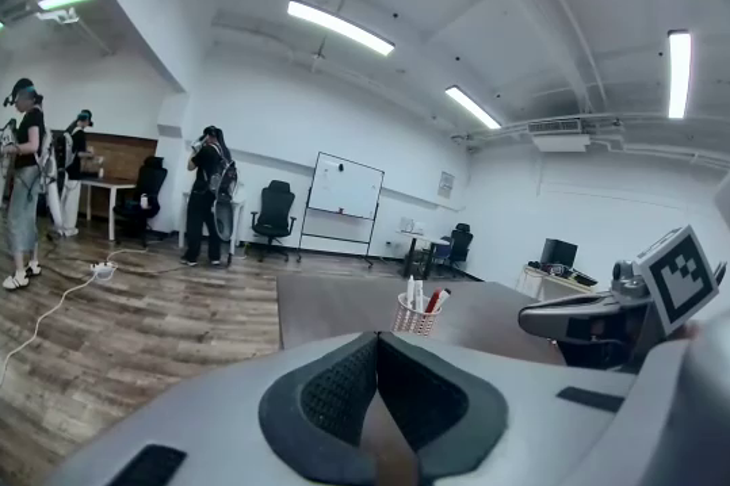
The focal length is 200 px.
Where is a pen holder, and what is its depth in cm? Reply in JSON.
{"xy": [408, 320], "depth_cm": 34.7}
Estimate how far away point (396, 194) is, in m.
4.01
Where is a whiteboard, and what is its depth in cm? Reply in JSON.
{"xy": [344, 188], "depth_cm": 337.1}
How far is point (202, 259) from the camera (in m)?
2.08
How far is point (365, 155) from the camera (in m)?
3.56
